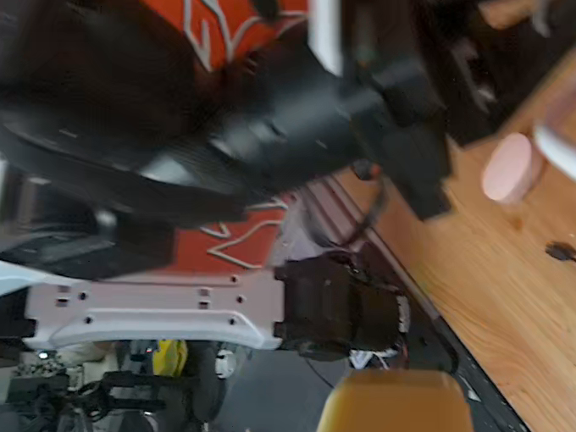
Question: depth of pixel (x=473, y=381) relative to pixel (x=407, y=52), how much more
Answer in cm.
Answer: 32.5

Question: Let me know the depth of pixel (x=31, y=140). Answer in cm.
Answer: 20.7

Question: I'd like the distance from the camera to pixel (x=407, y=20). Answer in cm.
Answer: 17.3

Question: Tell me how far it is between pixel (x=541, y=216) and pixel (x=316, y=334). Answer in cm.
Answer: 22.0

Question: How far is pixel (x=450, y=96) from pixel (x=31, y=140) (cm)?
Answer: 13.9

